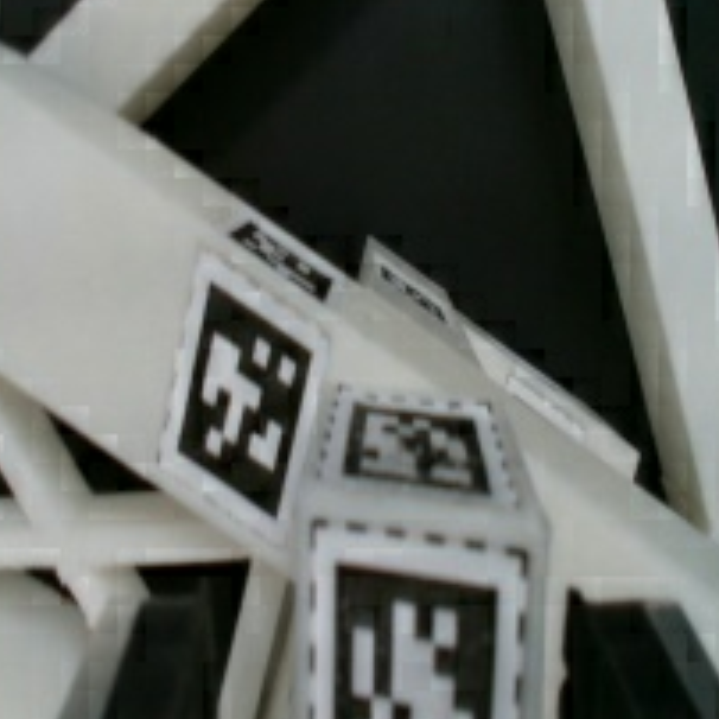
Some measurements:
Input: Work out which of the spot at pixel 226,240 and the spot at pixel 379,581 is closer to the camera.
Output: The spot at pixel 379,581.
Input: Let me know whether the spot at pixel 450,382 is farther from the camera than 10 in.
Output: No.
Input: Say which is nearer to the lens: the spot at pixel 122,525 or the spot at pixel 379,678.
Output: The spot at pixel 379,678.
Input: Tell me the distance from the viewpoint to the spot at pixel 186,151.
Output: 7.5 in.
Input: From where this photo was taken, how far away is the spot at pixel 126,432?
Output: 4.0 in.
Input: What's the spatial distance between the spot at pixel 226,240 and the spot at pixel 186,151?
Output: 4.1 in.
